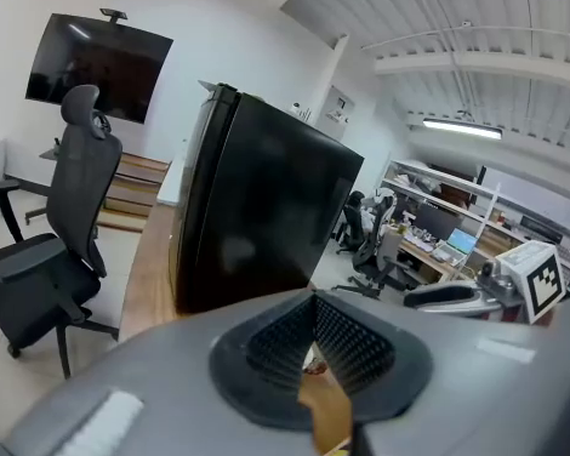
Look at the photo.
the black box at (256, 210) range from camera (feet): 1.2
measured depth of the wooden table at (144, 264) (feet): 1.6
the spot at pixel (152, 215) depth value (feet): 2.3
